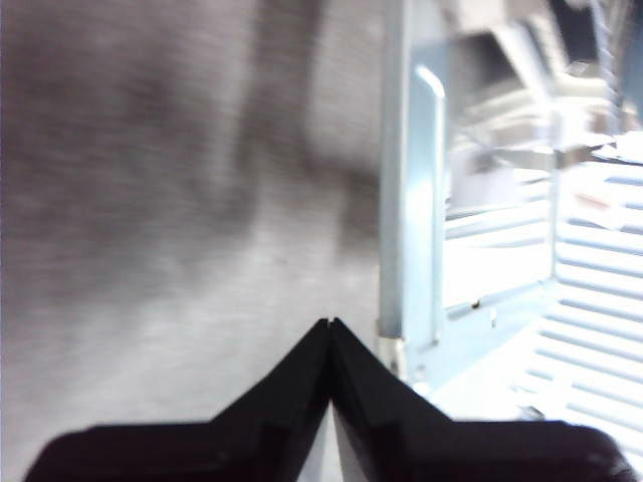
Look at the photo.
d_depth(the point at <312, 126>, the point at <77, 79>): 0.075 metres
the point at <229, 183> depth (from camera): 0.148 metres
the point at <236, 245> distance to camera: 0.156 metres
sensor-to-point at <126, 111> distance: 0.114 metres
